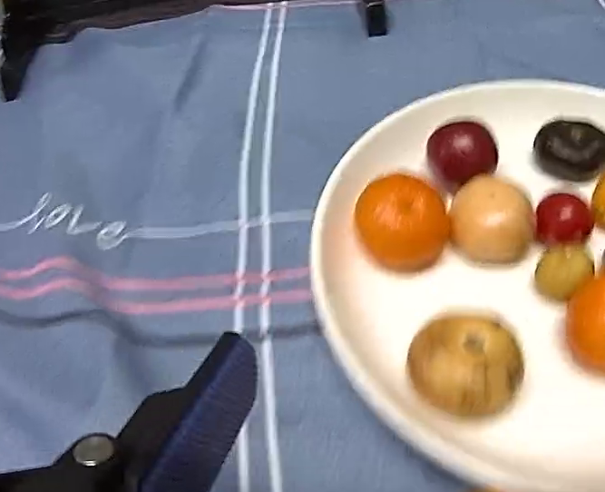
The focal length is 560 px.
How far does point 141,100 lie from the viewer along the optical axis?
1.291ft

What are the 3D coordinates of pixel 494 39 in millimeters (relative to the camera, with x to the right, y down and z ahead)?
(149, -165, 403)

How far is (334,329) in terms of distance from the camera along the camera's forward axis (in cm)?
21.8

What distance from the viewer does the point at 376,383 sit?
20.4 centimetres

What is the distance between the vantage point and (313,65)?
41.4 centimetres

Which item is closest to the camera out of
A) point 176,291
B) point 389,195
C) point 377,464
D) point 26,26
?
point 377,464

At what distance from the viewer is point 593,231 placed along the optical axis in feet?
0.869

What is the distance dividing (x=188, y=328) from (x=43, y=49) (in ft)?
1.230

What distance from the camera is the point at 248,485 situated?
0.216 m

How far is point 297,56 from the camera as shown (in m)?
0.424

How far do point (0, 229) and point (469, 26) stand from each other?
0.387 metres

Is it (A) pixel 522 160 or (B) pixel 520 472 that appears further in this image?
(A) pixel 522 160

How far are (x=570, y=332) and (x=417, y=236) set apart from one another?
3.17 inches

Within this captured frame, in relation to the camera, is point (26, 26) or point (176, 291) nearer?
point (176, 291)

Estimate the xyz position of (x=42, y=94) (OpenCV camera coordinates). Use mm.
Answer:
(-229, -118, 429)

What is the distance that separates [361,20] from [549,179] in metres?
0.250

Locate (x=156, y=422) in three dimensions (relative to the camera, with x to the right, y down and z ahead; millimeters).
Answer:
(-26, 30, 91)

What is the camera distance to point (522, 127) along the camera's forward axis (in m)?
0.311

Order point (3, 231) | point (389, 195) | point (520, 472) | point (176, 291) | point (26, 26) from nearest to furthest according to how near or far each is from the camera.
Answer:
1. point (520, 472)
2. point (389, 195)
3. point (176, 291)
4. point (3, 231)
5. point (26, 26)

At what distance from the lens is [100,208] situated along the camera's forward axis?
32.7cm

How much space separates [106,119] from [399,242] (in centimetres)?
25.0

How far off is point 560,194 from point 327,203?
11.4 centimetres

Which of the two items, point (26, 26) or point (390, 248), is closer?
point (390, 248)
